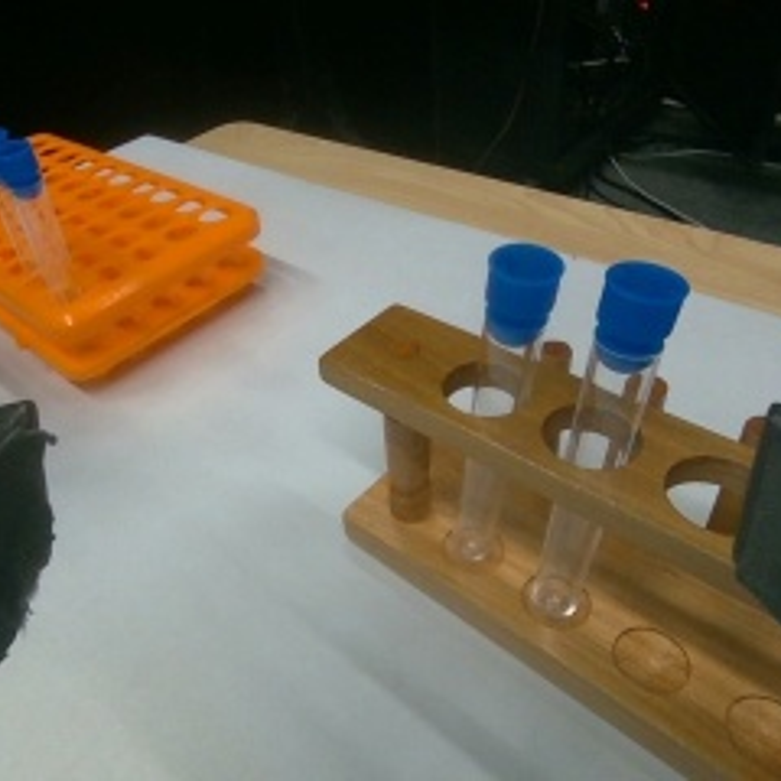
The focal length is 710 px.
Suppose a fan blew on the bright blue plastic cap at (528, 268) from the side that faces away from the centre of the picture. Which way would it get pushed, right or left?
Left
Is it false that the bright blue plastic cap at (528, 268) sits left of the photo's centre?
Yes
